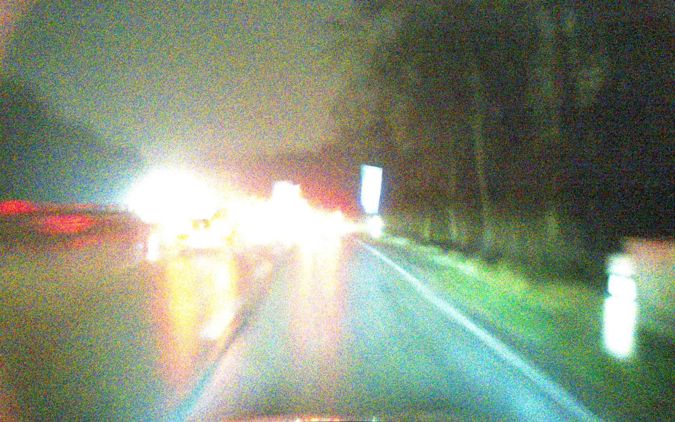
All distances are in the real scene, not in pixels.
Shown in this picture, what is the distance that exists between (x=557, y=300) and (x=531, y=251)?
890cm

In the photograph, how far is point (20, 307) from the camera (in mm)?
8107

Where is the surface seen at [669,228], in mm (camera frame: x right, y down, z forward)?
(4071, 249, 7078)

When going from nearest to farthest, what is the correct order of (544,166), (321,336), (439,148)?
(321,336) → (544,166) → (439,148)

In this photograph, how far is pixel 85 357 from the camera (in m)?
5.59

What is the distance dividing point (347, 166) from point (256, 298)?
24167 mm

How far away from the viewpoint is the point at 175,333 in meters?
6.53

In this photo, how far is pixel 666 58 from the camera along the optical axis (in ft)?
39.8

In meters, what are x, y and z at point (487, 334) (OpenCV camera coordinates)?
(1.75, 1.48, 6.91)

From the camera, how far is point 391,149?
3284 centimetres

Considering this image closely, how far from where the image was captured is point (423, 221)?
32658 mm

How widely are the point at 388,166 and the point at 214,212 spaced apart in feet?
58.3

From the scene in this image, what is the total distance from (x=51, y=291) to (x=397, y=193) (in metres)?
24.8

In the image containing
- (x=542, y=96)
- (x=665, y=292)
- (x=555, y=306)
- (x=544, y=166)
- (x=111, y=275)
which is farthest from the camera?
(x=542, y=96)

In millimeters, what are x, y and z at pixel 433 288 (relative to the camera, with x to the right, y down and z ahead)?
(1652, 1413, 10358)

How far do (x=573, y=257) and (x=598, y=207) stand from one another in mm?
9686

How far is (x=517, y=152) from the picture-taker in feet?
68.1

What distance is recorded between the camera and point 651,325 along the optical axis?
24.0 ft

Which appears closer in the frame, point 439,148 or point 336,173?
point 336,173

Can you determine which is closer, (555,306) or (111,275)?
(555,306)

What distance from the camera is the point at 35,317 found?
7476 millimetres

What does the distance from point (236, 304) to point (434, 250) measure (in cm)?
1278

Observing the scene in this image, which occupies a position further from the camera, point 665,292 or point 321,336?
point 665,292
